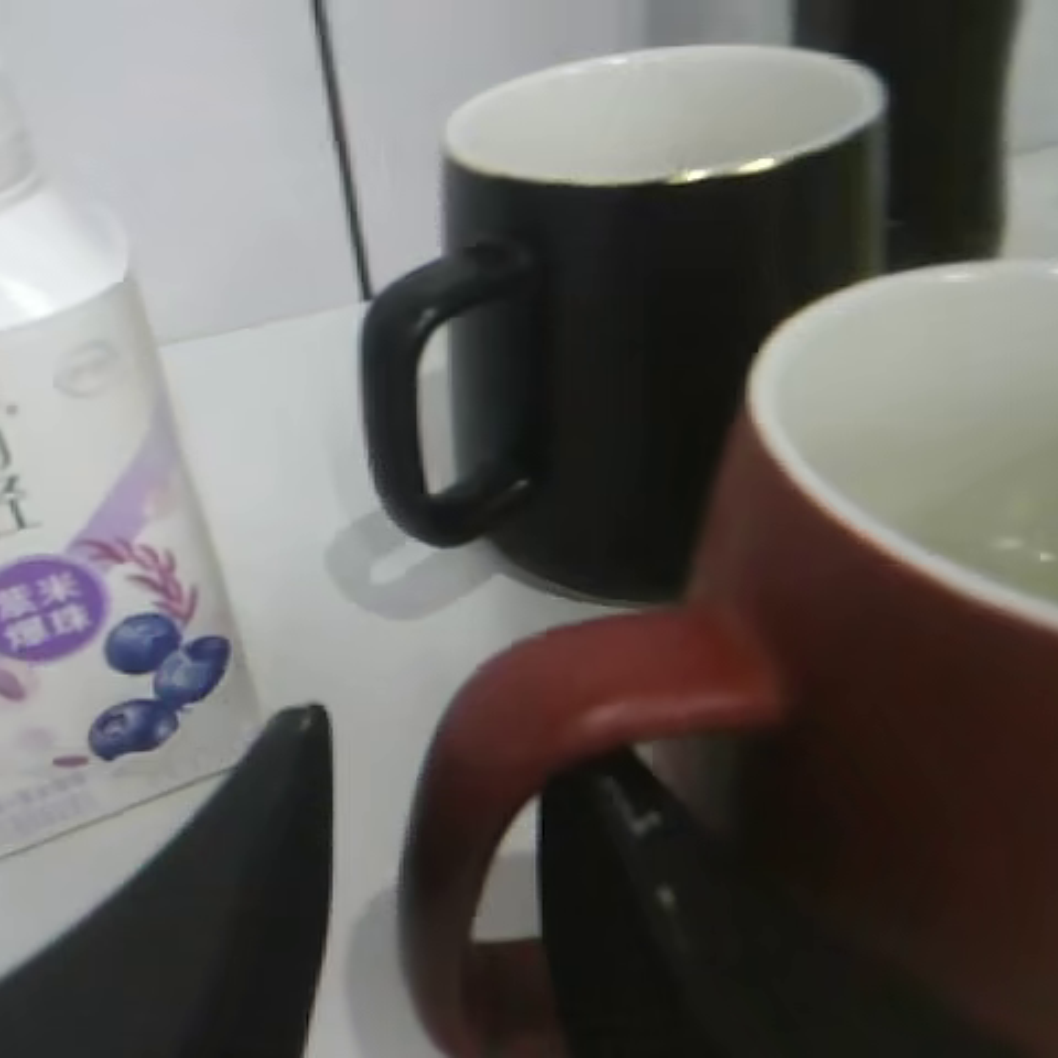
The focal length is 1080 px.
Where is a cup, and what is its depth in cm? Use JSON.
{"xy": [653, 203], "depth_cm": 17.4}
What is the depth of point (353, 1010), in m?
0.155
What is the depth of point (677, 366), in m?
0.187
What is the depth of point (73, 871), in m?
0.182
